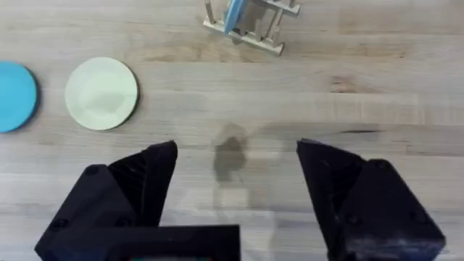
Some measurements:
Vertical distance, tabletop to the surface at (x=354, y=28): 0.000 meters
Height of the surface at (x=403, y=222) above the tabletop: 0.319 meters
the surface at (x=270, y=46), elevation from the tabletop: 0.017 meters
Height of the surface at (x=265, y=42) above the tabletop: 0.017 meters
